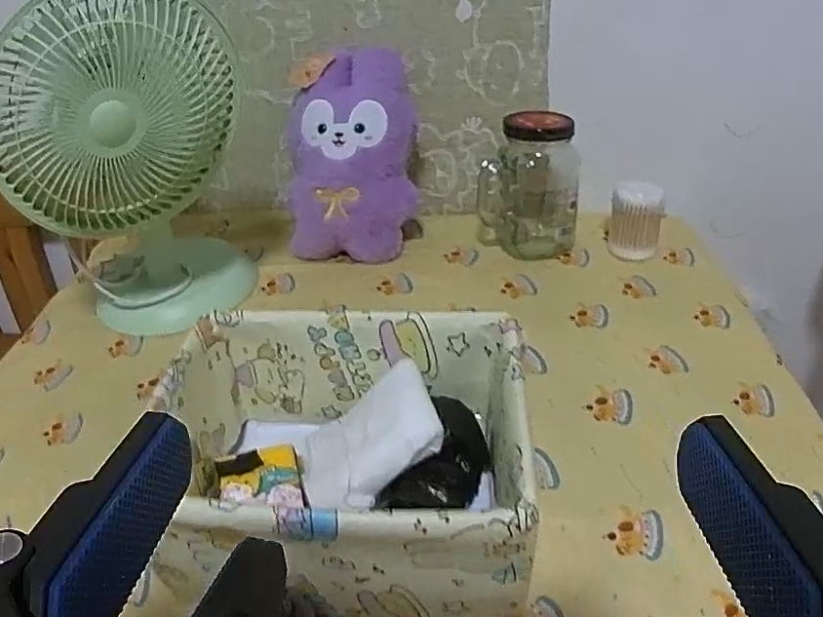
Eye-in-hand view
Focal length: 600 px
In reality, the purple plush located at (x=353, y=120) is 125 mm wide.
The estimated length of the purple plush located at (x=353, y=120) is 224 mm.
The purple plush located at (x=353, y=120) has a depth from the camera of 596 mm.
